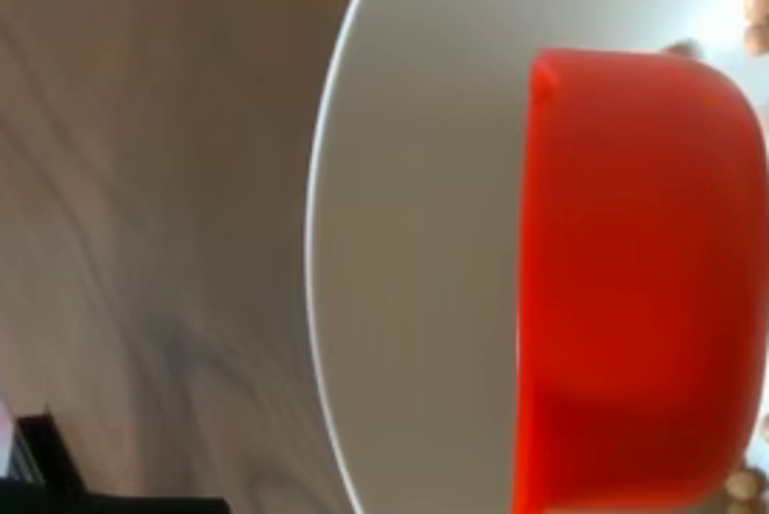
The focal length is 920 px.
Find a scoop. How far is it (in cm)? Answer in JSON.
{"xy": [645, 163], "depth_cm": 9.9}
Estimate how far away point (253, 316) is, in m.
0.42
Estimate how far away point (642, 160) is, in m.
0.10
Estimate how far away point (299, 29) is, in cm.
37.4
